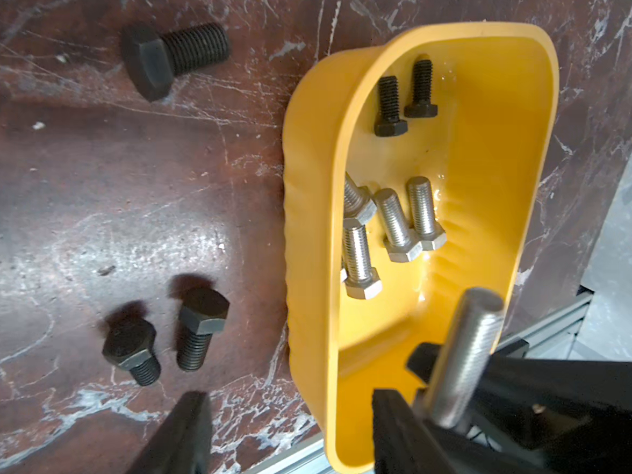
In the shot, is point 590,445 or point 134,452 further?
point 134,452

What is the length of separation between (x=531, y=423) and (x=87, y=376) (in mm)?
206

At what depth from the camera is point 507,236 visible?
0.849 ft

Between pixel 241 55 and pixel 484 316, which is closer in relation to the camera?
pixel 484 316

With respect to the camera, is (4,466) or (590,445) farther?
(4,466)

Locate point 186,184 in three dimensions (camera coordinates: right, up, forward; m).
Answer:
(-0.064, 0.025, 0.173)

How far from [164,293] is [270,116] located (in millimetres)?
103

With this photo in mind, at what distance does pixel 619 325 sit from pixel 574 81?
45.4 cm

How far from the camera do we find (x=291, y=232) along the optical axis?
0.654 ft

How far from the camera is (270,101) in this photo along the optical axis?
0.596 ft

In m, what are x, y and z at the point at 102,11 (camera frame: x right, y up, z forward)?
(-0.082, 0.081, 0.127)

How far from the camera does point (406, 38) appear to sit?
13.3 centimetres

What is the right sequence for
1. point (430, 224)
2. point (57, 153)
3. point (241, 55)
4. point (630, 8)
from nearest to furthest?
point (57, 153) < point (241, 55) < point (430, 224) < point (630, 8)

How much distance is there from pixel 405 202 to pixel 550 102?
102 mm

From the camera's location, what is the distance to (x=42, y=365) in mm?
166

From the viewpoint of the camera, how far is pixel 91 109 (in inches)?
5.41

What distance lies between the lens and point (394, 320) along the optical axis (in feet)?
1.040

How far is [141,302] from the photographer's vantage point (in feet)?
0.598

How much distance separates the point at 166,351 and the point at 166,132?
4.52 inches

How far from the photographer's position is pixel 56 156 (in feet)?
0.448

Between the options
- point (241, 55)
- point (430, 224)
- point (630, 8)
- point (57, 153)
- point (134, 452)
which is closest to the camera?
point (57, 153)

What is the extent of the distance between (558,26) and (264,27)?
28.0 centimetres

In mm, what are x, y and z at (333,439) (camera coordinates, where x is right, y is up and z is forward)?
(8, -102, 208)
